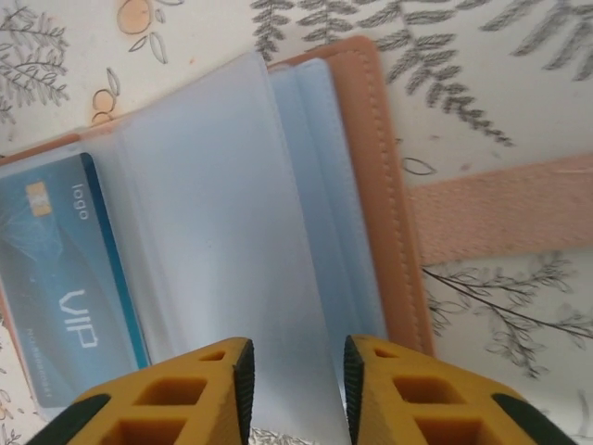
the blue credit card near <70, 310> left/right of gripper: Left.
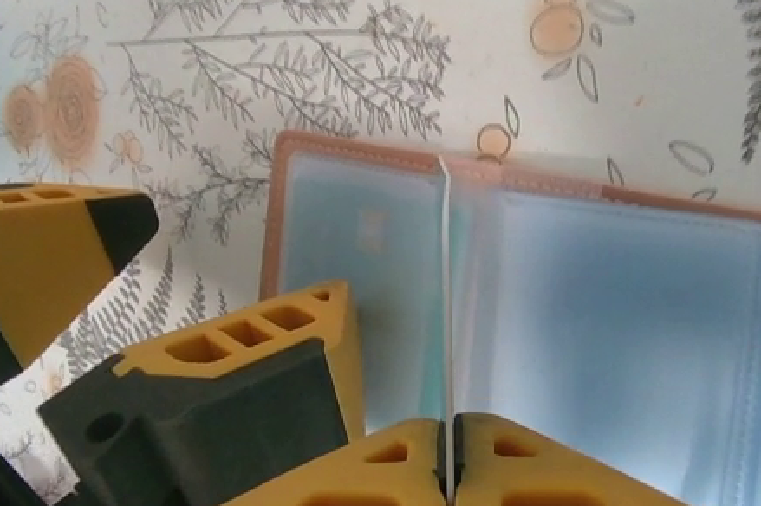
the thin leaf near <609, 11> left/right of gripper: Right.
